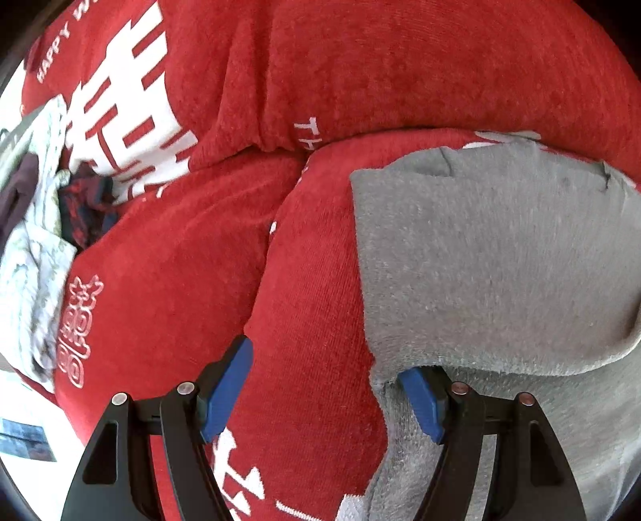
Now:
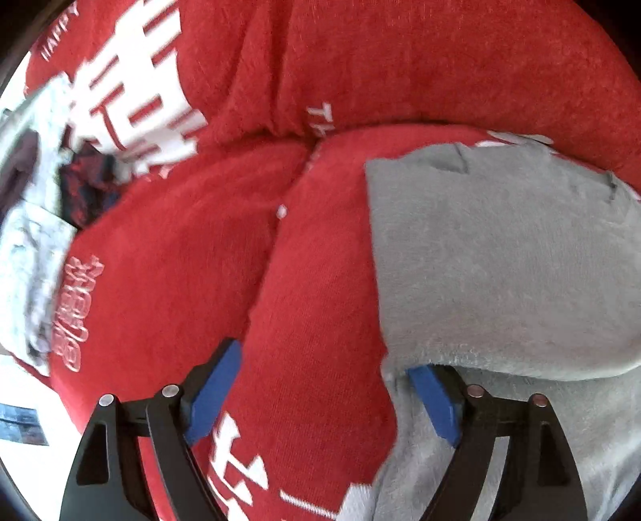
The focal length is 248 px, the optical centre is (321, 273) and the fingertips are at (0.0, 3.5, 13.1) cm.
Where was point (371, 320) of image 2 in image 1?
[358, 326]
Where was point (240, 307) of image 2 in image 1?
[235, 319]
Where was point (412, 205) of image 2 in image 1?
[397, 212]
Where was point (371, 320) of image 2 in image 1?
[358, 327]
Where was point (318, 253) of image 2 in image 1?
[309, 261]
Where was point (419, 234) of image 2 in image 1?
[404, 240]
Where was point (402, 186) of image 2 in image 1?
[387, 193]
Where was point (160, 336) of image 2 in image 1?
[159, 350]
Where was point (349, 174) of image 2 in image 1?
[336, 184]
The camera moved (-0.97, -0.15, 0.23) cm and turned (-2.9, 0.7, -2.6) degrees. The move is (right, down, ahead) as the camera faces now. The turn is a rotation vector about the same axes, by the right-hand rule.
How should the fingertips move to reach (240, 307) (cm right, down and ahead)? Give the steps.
In image 1: (235, 319)
Lens distortion: small
Without the rotation = (235, 319) rotated by (2.9, -0.7, 2.6) degrees = (231, 302)
Disparity in x = 231 − 240 = -9 px, too small to triangulate
Estimated depth ≈ 20.1 cm
Right of the camera ≈ -6.8 cm
Down from the camera ≈ 2.9 cm
From the fingertips = (right, down, depth) − fingertips = (-6.8, 2.9, 20.1) − (0.0, 3.5, 13.1) = (-6.8, -0.6, 7.0) cm
Would closing now pinch that exact spot? no
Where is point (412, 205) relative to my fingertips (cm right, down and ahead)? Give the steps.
In image 1: (397, 212)
Lens distortion: too large to triangulate
Estimated depth ≈ 14.9 cm
Right of the camera ≈ 5.9 cm
Down from the camera ≈ -4.4 cm
From the fingertips = (right, down, depth) − fingertips = (5.9, -4.4, 14.9) − (0.0, 3.5, 13.1) = (5.9, -7.9, 1.8) cm
Would closing now pinch that exact spot? no
